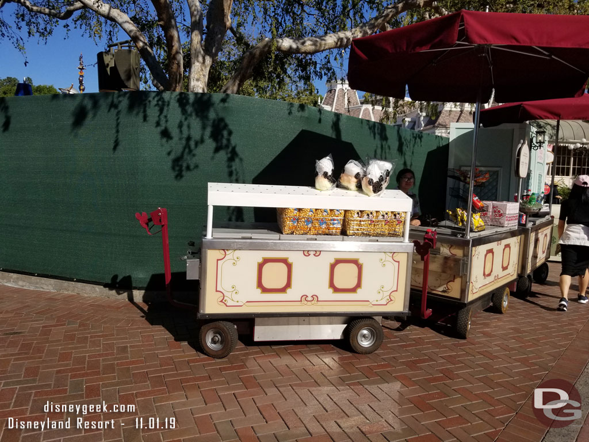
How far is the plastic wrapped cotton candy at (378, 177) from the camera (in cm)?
398.2
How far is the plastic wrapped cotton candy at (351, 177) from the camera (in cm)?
414.8
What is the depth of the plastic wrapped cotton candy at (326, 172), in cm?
401.6
